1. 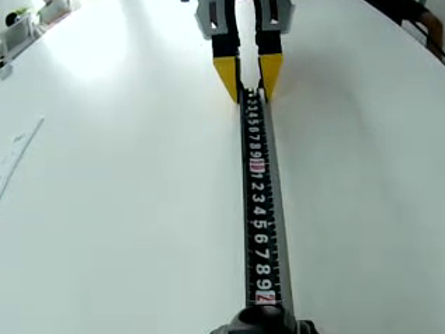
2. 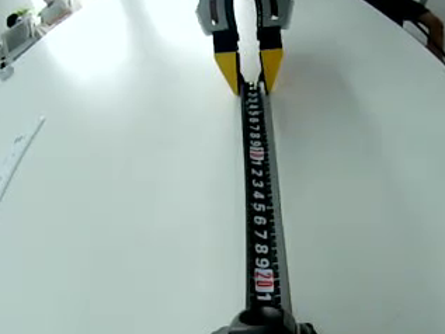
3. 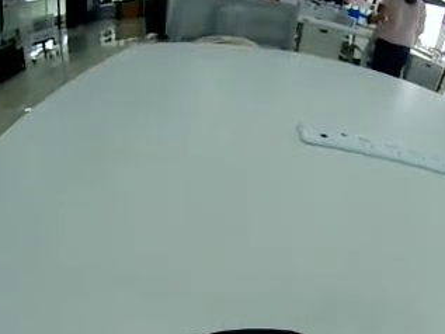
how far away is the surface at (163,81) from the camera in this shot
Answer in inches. Close to 20.6 inches.
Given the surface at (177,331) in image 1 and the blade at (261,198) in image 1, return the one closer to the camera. The surface at (177,331) in image 1 is closest.
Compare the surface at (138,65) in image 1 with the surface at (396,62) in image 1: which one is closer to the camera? The surface at (396,62) in image 1, by the look of it.
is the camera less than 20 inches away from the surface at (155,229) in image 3 yep
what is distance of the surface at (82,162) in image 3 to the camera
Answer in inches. I'd estimate 11.9 inches.
